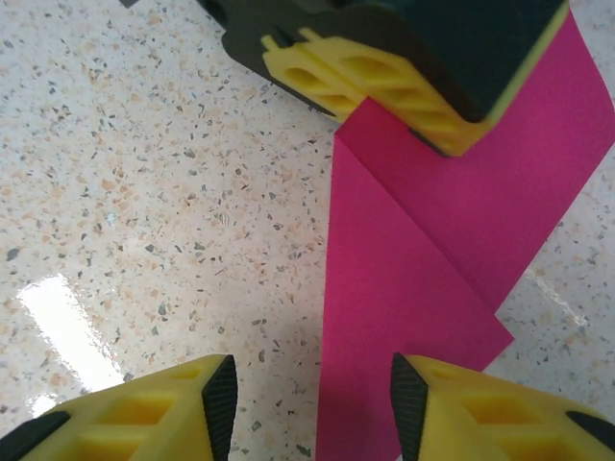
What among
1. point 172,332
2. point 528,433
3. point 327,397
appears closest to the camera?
point 528,433

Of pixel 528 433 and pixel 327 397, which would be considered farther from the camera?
pixel 327 397

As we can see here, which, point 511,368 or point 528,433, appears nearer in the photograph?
point 528,433

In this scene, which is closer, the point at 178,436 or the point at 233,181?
the point at 178,436

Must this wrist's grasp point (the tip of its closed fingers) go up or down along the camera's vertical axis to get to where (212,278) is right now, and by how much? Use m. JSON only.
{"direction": "up", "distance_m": 0.019}

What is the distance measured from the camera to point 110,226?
0.459 feet

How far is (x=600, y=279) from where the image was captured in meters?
0.15

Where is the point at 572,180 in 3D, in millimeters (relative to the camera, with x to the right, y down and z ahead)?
(103, -21, 146)

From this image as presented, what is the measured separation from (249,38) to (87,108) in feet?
0.33

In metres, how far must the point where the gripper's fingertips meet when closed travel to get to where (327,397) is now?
0.02

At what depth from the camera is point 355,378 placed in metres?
0.11

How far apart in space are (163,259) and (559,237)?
6.09 inches

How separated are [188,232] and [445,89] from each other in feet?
0.34

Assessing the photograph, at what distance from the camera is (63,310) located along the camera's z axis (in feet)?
0.43

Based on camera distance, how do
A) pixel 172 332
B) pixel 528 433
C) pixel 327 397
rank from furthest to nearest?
pixel 172 332 → pixel 327 397 → pixel 528 433

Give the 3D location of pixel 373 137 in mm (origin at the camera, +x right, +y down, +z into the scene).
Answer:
(17, -25, 99)

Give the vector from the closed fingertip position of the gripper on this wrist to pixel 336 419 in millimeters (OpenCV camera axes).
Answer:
(7, 20, 18)

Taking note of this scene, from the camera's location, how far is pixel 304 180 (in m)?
0.15

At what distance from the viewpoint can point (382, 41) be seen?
0.06 metres

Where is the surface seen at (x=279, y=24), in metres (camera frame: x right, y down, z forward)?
(-0.006, -0.040, 0.071)

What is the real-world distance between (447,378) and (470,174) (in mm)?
74

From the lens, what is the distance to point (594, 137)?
0.488 ft

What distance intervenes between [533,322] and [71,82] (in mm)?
206

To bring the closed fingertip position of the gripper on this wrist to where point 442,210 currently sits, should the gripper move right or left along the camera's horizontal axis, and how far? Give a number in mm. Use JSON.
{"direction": "right", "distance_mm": 42}

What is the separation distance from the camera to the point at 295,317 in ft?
0.45

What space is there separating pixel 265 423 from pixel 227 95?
0.13 meters

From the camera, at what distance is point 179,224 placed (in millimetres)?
142
